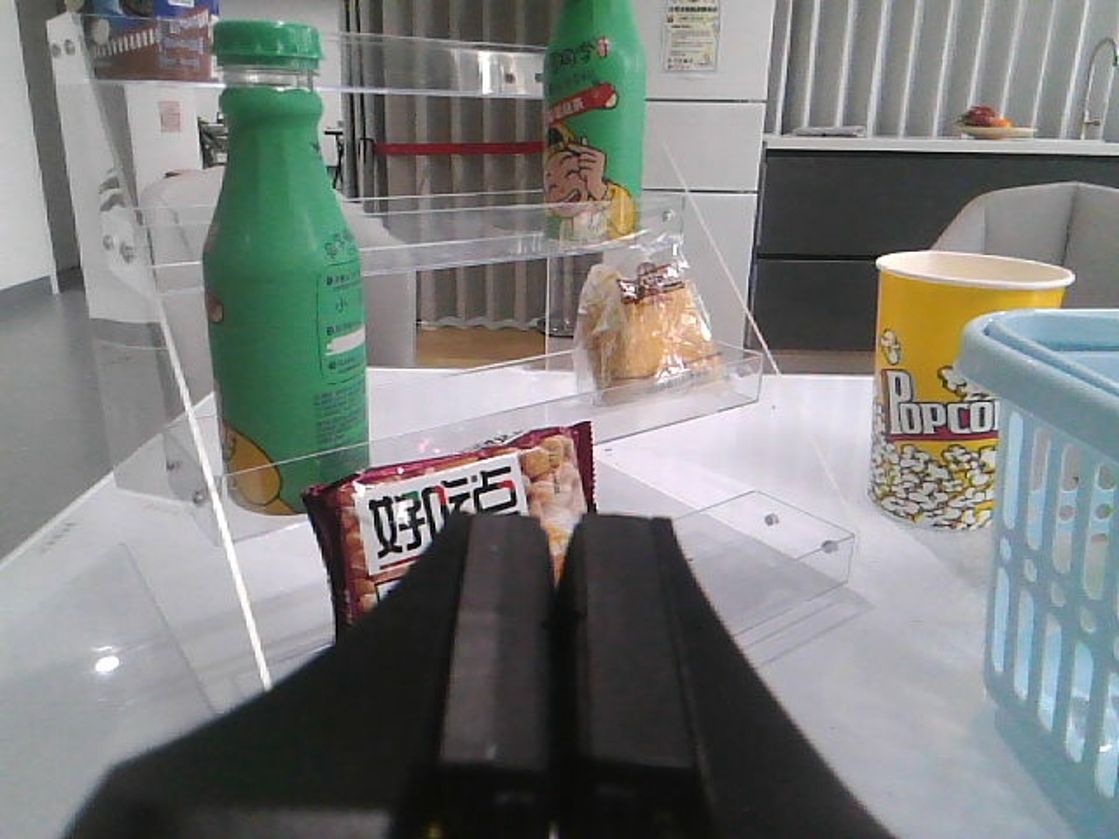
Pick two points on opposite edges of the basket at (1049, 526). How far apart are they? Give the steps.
Real size ≈ 20.5 cm
Edge pixels: (1037, 310), (1037, 776)
Size in pixels = 776 - 310 = 466 px
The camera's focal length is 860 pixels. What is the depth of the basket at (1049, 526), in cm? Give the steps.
Depth = focal length · real size / size in pixels = 860 · 20.5 / 466 = 37.8 cm
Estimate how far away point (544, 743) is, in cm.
7.3
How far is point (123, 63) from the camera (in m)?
0.436
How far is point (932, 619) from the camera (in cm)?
49.4
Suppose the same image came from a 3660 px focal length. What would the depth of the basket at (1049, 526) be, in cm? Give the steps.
Depth = focal length · real size / size in pixels = 3660 · 20.5 / 466 = 161.0 cm
